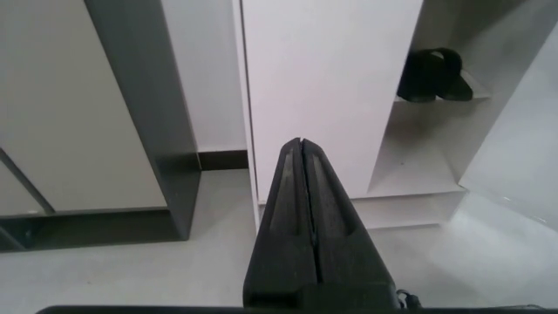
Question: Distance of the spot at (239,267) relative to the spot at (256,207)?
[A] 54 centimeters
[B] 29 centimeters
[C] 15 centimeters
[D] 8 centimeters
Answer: C

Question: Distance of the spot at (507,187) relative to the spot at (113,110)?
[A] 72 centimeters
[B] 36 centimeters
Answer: A

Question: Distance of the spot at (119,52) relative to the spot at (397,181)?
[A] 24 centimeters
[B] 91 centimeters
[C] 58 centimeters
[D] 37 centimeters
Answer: C

